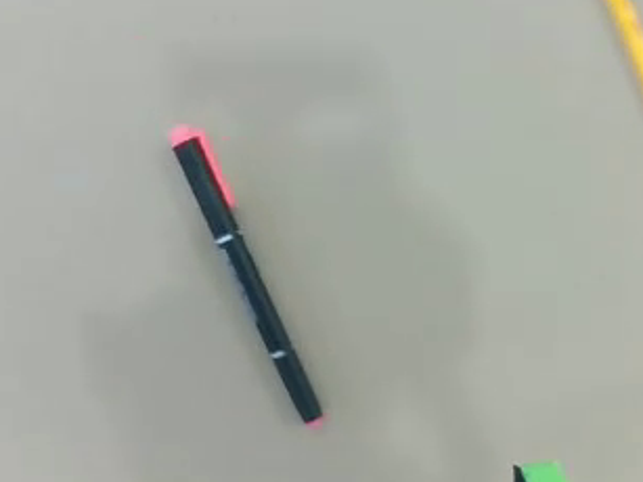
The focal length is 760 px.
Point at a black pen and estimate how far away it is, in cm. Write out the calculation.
Position in the image: (193, 154)
Edge pixels: (182, 127), (317, 425)
Span in pixels = √((317 − 182)² + (425 − 127)²) = 327 px
Real span ≈ 13.7 cm
Depth = focal length × real span ÷ span in pixels = 760 × 13.7 ÷ 327 = 31.8 cm
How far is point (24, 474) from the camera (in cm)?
33.8
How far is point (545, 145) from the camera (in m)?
0.310
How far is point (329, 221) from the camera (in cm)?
31.8
